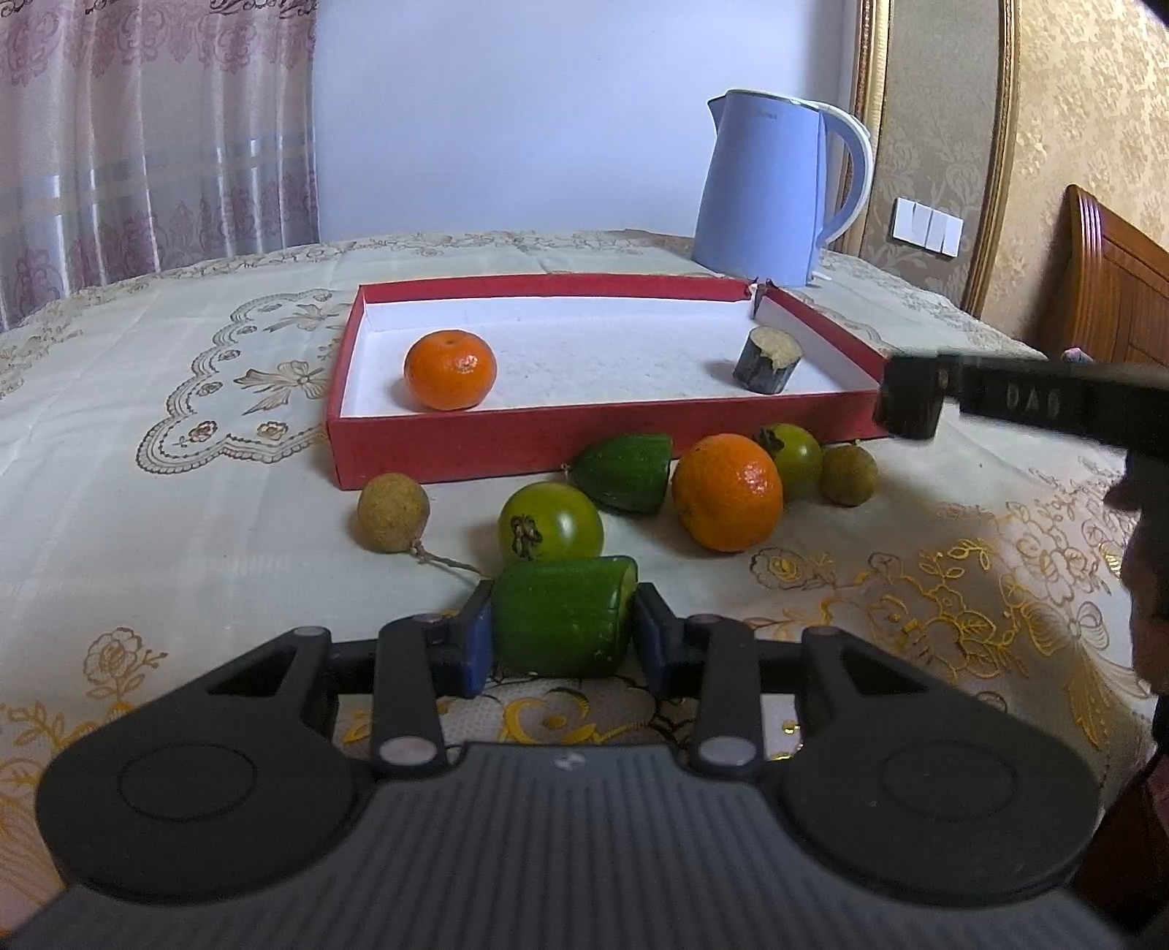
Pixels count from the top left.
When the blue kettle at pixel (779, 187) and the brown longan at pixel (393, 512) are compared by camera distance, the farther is the blue kettle.
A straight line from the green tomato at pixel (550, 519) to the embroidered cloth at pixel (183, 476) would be 181mm long.
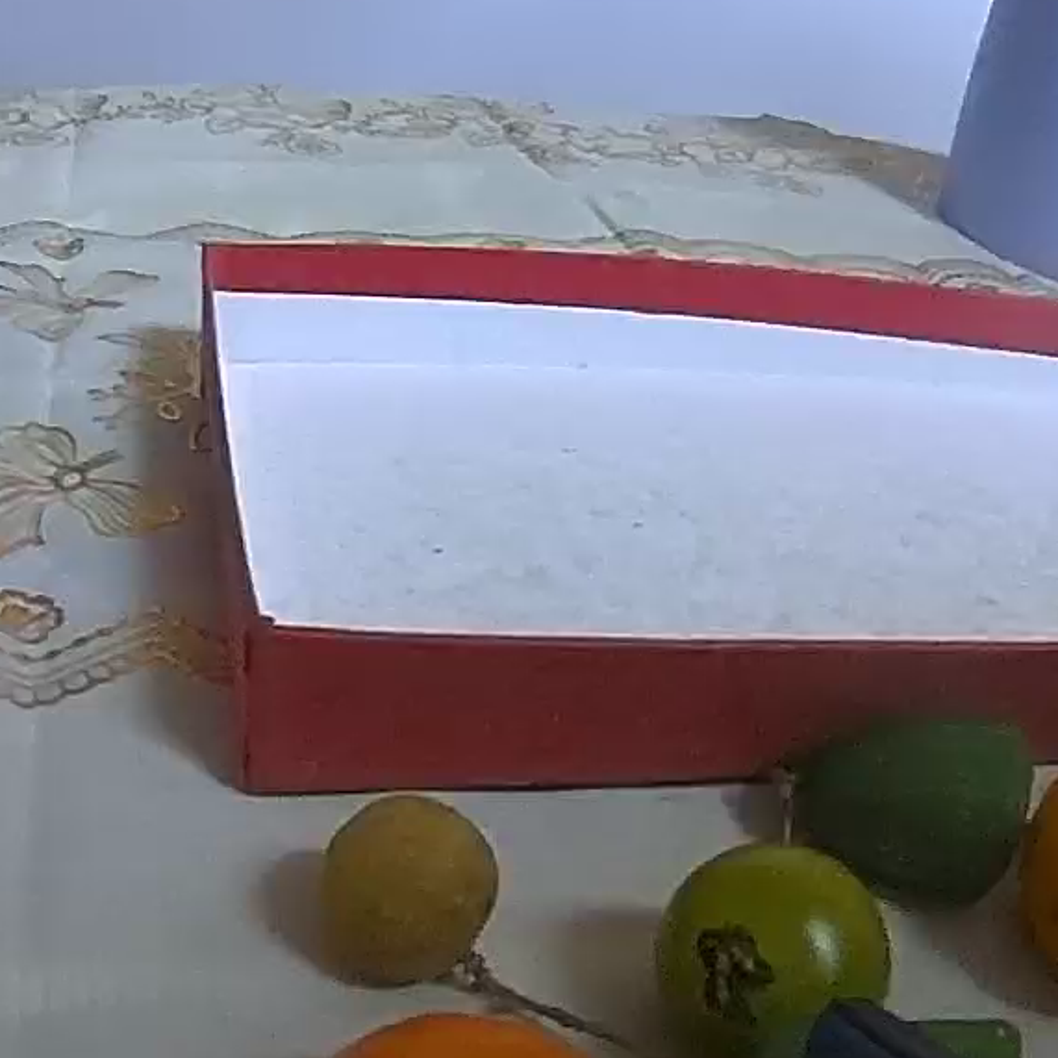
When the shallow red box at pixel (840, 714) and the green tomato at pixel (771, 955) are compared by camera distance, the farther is the shallow red box.
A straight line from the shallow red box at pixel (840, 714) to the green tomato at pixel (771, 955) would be 72mm long.
